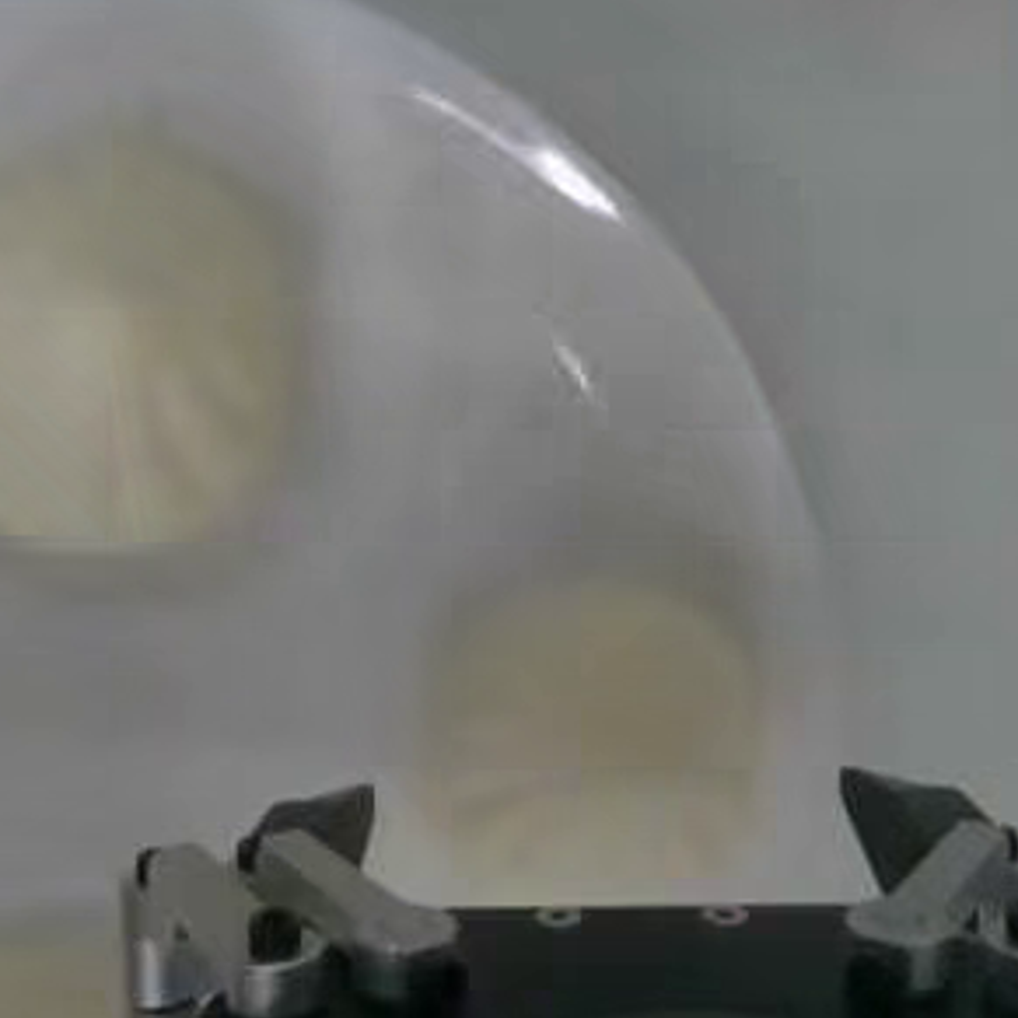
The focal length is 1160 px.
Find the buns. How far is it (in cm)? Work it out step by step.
Position in the image: (103, 344)
Opposite edges: (96, 138), (96, 554)
Size in pixels = 554 - 138 = 416 px
True size ≈ 8.8 cm
Distance = focal length × true size / size in pixels = 1160 × 8.8 / 416 = 24.5 cm
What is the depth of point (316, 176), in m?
0.259
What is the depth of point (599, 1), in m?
0.300
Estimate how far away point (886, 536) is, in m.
0.324
